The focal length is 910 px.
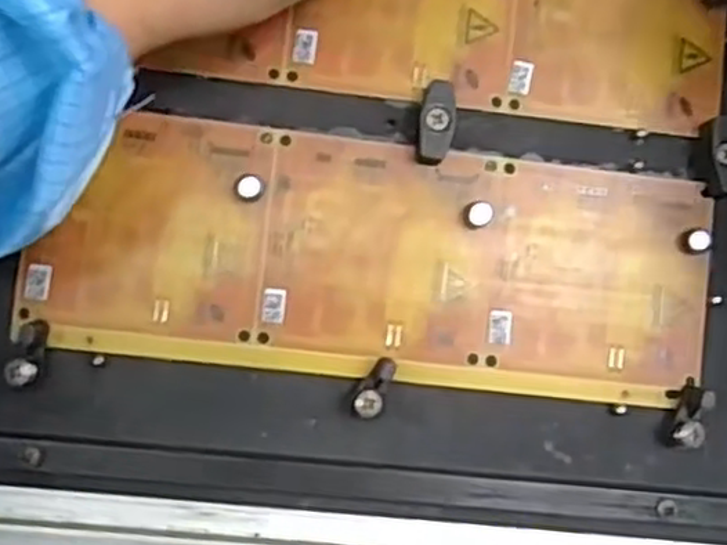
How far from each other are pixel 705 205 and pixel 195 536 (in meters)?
0.191

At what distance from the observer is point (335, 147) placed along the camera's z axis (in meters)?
0.285

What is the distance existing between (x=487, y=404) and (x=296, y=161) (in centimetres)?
9.7

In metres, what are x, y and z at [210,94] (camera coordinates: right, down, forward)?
(-0.047, -0.055, 0.282)

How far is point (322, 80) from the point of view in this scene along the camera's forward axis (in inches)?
11.24

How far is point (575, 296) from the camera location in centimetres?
28.9

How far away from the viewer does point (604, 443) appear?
0.945 ft

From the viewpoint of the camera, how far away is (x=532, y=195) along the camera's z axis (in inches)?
11.39

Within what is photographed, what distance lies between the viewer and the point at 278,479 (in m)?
0.278

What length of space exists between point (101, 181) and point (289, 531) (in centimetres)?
12.0

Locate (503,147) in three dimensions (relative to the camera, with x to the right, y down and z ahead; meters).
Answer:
(0.045, -0.040, 0.291)

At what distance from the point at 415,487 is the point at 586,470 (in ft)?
0.180

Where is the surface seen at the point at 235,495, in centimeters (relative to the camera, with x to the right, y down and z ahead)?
(-3.9, 6.7, 27.6)

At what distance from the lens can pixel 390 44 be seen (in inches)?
11.33

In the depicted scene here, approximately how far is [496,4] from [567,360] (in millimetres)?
116

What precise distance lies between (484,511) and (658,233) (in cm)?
10.5

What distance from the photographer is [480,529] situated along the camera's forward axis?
28.2cm

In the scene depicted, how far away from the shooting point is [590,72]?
0.963ft
